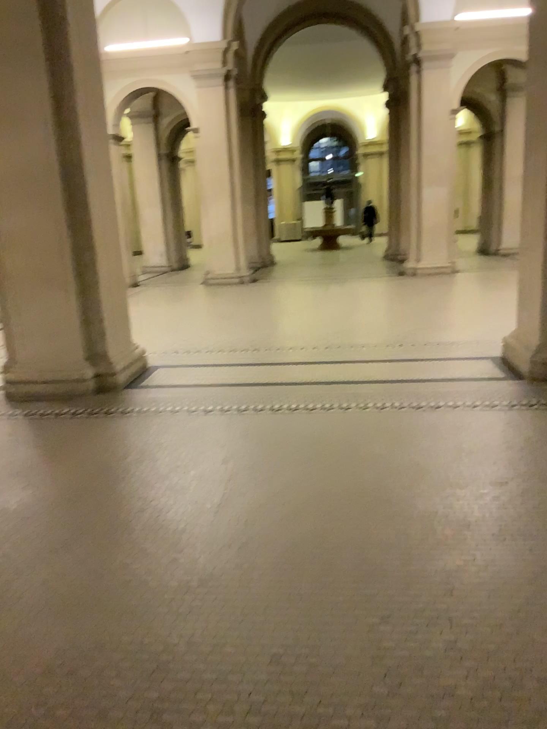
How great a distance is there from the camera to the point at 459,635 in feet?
6.48

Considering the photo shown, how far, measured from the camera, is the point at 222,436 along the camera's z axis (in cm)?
392

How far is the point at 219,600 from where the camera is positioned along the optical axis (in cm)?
221

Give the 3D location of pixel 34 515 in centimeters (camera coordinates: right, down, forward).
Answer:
(-116, 77, 295)

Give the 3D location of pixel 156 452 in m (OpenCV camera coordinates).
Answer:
(-0.70, 0.58, 3.68)

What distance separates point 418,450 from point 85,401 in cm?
267

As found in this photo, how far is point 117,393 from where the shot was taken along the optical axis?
16.3 ft

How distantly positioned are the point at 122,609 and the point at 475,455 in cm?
214

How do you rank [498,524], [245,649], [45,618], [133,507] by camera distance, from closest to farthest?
[245,649] < [45,618] < [498,524] < [133,507]

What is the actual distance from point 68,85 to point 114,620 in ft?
13.6

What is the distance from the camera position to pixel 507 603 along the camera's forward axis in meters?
2.12

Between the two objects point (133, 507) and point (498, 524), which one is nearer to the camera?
point (498, 524)

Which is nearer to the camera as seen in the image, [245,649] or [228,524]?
[245,649]

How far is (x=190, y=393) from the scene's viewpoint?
192 inches

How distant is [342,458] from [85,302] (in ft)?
8.49

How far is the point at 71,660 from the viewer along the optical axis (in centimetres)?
194

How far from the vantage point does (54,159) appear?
4707 millimetres

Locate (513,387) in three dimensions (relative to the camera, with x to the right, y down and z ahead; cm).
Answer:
(187, 24, 473)

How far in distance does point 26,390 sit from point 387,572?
3.64 metres

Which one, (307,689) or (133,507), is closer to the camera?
(307,689)

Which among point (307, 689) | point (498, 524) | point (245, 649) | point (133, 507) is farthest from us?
point (133, 507)

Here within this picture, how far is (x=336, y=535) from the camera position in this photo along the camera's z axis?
264cm

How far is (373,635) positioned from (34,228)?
4.01m
